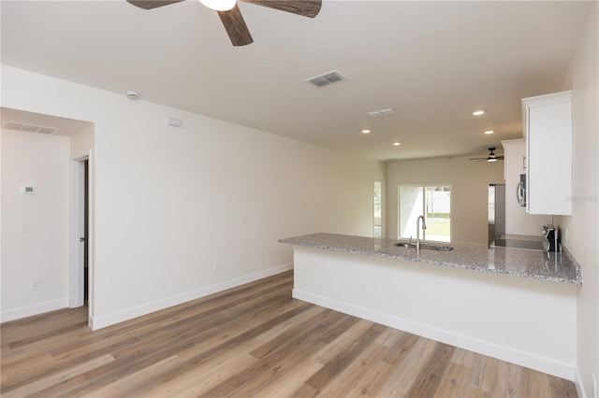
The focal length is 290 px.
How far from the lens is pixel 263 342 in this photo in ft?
9.73

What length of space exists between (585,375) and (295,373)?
81.4 inches

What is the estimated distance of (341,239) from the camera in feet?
13.1

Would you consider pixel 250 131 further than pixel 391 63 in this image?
Yes

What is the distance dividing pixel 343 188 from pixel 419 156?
261 centimetres

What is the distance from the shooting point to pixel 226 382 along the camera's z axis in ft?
7.68

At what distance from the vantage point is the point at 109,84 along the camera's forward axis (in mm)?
3154

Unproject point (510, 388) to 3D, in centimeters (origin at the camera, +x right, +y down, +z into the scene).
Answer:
(163, 146, 223)

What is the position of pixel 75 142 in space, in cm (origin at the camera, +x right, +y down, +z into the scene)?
(-298, -75, 384)

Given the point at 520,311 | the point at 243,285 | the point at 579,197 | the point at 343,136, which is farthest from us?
the point at 343,136

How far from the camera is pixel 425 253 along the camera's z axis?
3039 millimetres

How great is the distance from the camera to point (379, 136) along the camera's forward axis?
5.69 m

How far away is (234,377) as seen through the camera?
240cm

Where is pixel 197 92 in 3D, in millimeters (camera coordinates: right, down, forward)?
(-1213, -1257, 3422)

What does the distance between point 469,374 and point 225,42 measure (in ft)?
11.1

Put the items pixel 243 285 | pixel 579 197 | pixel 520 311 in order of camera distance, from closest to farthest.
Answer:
pixel 579 197
pixel 520 311
pixel 243 285

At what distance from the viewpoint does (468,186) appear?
820cm

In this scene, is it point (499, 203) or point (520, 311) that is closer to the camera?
point (520, 311)

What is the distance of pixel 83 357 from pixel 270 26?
3367 millimetres

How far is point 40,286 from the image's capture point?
377cm

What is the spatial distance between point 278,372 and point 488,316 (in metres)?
2.00

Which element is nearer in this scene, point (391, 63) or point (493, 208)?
point (391, 63)

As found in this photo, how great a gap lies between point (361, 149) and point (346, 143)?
3.13 feet
